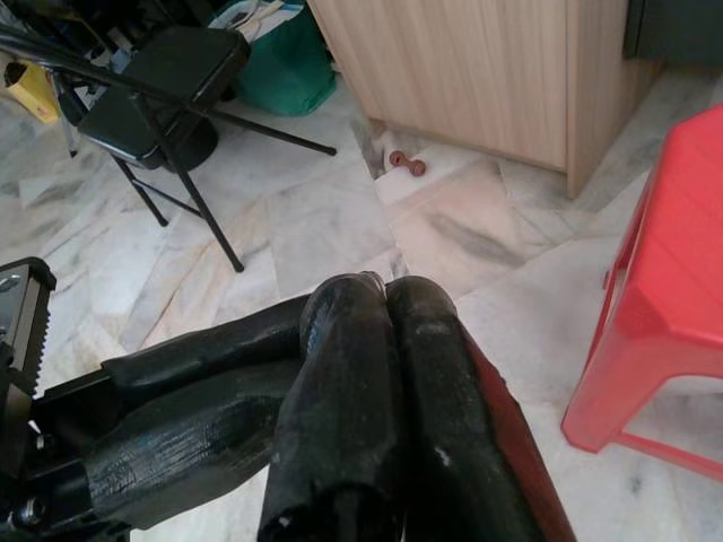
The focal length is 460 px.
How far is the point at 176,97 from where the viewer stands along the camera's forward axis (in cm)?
95.8

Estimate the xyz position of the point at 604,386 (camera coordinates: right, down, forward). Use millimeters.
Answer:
(270, 135, 496)

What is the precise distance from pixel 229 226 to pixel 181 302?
0.845 ft

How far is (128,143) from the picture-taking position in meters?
1.034

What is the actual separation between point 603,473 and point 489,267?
1.389ft

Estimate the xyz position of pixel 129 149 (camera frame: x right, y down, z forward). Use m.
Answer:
(-0.515, -0.257, 1.021)

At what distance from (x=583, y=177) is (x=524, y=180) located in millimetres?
130

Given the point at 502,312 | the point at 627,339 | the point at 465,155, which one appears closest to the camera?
the point at 627,339

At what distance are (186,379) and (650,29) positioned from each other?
930mm

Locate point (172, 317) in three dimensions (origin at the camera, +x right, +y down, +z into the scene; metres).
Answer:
(-0.518, 0.150, 1.261)

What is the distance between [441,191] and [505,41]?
0.416 meters

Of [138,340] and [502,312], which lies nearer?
[502,312]

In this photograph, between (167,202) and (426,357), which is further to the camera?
(167,202)

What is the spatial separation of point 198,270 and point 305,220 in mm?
354

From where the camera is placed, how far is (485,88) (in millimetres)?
858

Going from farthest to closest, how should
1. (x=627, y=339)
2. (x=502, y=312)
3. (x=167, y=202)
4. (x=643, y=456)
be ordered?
(x=167, y=202) > (x=502, y=312) > (x=643, y=456) > (x=627, y=339)

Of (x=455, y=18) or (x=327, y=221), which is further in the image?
(x=327, y=221)

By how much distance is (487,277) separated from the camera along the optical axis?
3.113 ft

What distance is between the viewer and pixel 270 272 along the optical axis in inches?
46.79

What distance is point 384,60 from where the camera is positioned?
972 mm

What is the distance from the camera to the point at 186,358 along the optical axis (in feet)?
0.345

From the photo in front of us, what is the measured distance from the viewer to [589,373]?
51.6 cm

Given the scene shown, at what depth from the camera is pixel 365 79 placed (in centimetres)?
107.6
